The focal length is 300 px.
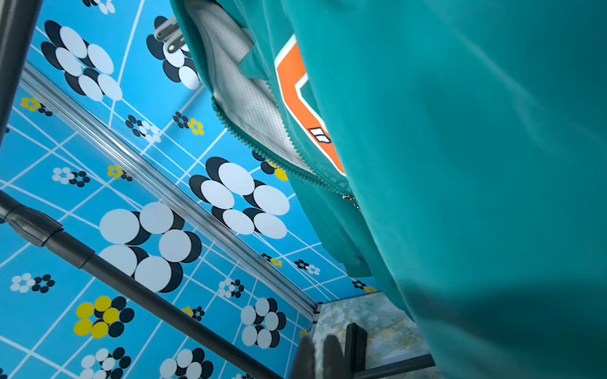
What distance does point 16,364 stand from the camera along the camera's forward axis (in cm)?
53.0

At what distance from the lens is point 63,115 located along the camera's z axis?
2.289ft

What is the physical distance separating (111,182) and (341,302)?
0.660 meters

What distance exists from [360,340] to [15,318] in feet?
2.215

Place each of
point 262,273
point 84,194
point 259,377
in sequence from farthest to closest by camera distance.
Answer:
point 262,273 → point 84,194 → point 259,377

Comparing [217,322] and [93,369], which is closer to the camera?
[93,369]

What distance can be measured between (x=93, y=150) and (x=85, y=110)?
91mm

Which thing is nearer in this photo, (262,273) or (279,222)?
(279,222)

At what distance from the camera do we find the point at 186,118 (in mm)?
626

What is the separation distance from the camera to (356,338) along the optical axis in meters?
0.672

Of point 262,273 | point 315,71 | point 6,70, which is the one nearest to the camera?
point 315,71

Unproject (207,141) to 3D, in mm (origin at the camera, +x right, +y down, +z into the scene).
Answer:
(-210, -99, 652)

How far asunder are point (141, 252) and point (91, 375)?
242 mm

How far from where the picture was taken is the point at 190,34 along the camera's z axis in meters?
0.205

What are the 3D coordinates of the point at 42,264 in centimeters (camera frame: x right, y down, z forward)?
(-51.9, 14.0, 59.7)

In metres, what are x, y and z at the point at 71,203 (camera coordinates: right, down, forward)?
(-0.513, 0.028, 0.661)

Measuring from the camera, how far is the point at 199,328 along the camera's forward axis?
1.487 feet

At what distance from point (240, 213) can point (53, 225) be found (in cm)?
43.0

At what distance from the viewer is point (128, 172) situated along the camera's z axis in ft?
2.495

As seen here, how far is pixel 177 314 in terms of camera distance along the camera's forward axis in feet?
1.442

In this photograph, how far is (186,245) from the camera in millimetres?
803

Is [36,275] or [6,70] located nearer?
[6,70]

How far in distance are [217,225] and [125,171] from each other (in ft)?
0.875
